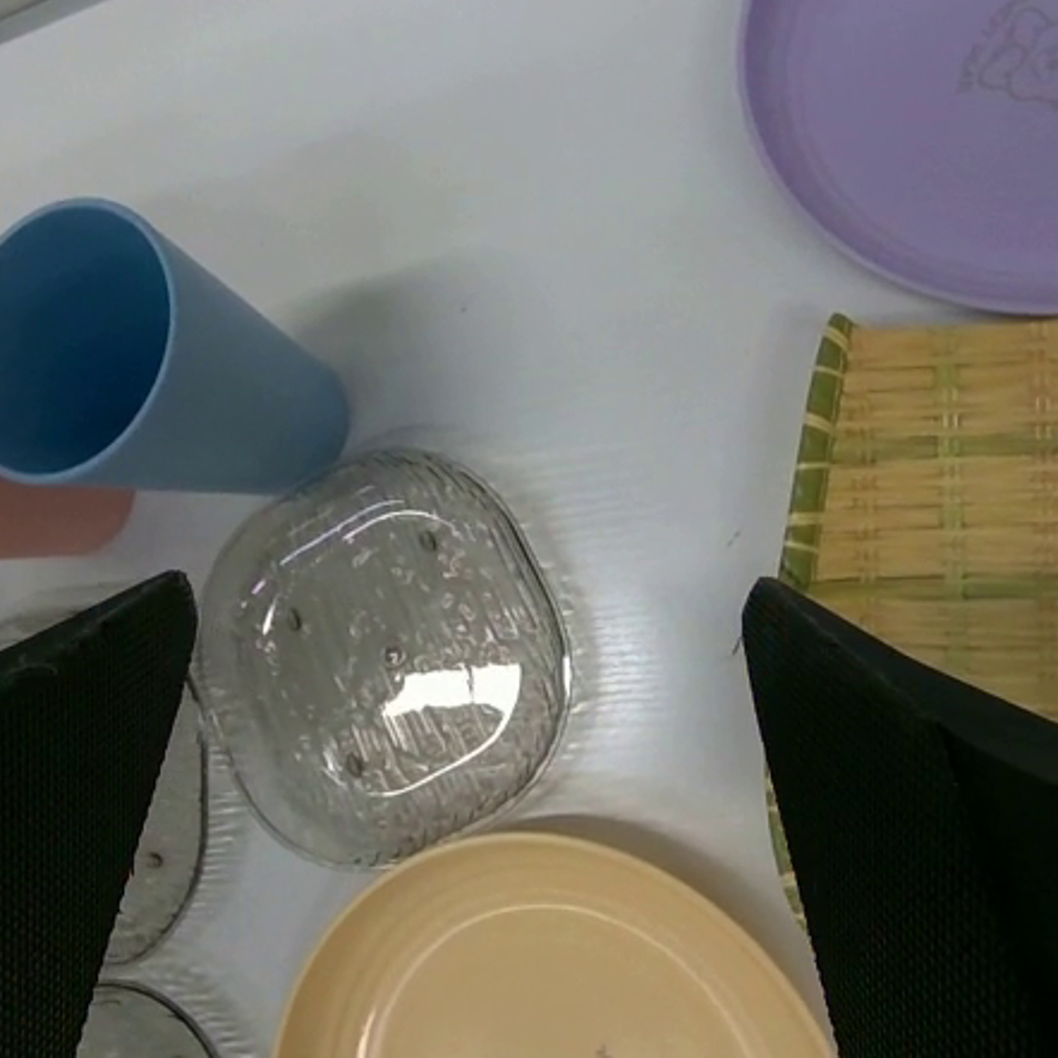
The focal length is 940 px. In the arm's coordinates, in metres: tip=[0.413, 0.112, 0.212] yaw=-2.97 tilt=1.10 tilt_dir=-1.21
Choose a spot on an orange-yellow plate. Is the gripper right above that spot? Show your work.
Orange-yellow plate: at (499, 944)
Spot straight below the gripper: (683, 631)
Offset right in the image ≈ -0.065 m
Offset up in the image ≈ -0.106 m
Image right, in the arm's axes = (cos(yaw), sin(yaw)) = (cos(-2.97), sin(-2.97)) = (-0.985, -0.171)
Image up, in the arm's axes = (-sin(yaw), cos(yaw)) = (0.171, -0.985)
Move = offset right * image right + offset up * image up = -0.065 * (-0.985, -0.171) + (-0.106) * (0.171, -0.985) = (0.046, 0.116) m
Target = tip + move = (0.413, 0.112) + (0.046, 0.116) = (0.459, 0.228) m
Distance to move = sqrt(0.046^2 + 0.116^2) = 0.125 m
Lined up (within 0.02 m)? 0.125 >= 0.02, so no
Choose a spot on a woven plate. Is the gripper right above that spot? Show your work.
Woven plate: at (1020, 496)
Spot straight below the gripper: (683, 631)
Offset right in the image ≈ 0.107 m
Offset up in the image ≈ 0.039 m
Image right, in the arm's axes = (cos(yaw), sin(yaw)) = (cos(-2.97), sin(-2.97)) = (-0.985, -0.171)
Image up, in the arm's axes = (-sin(yaw), cos(yaw)) = (0.171, -0.985)
Move = offset right * image right + offset up * image up = 0.107 * (-0.985, -0.171) + 0.039 * (0.171, -0.985) = (-0.099, -0.057) m
Target = tip + move = (0.413, 0.112) + (-0.099, -0.057) = (0.314, 0.055) m
Distance to move = sqrt((-0.099)^2 + (-0.057)^2) = 0.114 m
Lined up (within 0.02 m)? 0.114 >= 0.02, so no
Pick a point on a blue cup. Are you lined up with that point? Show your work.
Blue cup: at (106, 365)
Spot straight below the gripper: (683, 631)
Offset right in the image ≈ -0.191 m
Offset up in the image ≈ 0.095 m
Image right, in the arm's axes = (cos(yaw), sin(yaw)) = (cos(-2.97), sin(-2.97)) = (-0.985, -0.171)
Image up, in the arm's axes = (-sin(yaw), cos(yaw)) = (0.171, -0.985)
Move = offset right * image right + offset up * image up = -0.191 * (-0.985, -0.171) + 0.095 * (0.171, -0.985) = (0.204, -0.061) m
Target = tip + move = (0.413, 0.112) + (0.204, -0.061) = (0.617, 0.051) m
Distance to move = sqrt(0.204^2 + (-0.061)^2) = 0.213 m
Lined up (within 0.02 m)? 0.213 >= 0.02, so no
